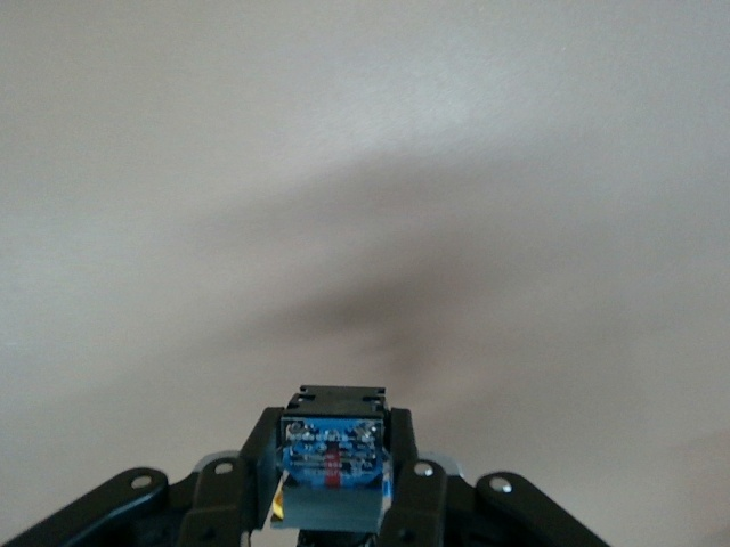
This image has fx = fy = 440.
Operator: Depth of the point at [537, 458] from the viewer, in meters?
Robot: Depth: 0.327 meters.
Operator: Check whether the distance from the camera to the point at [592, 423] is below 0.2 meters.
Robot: no
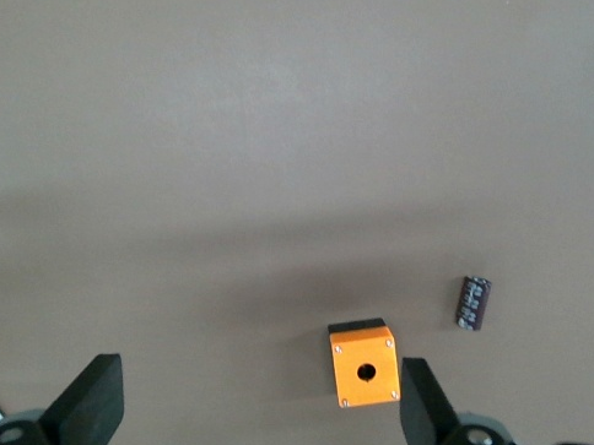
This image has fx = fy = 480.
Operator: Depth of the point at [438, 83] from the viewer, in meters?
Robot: Depth: 0.562 meters.
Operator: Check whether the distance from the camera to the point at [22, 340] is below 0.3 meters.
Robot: no
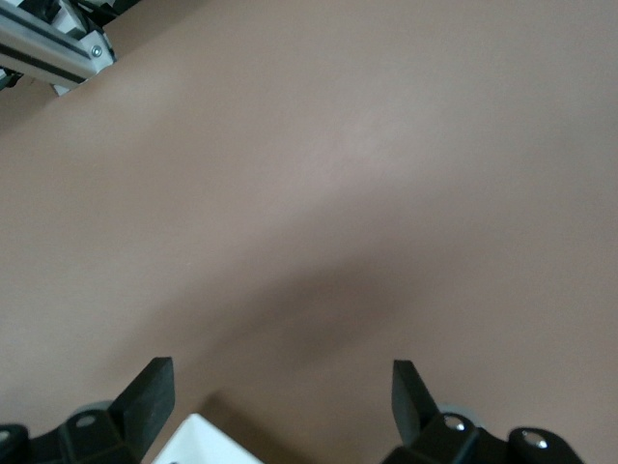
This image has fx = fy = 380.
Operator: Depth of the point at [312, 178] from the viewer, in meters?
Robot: Depth: 0.407 meters.
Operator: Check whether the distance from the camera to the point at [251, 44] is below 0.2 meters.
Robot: no
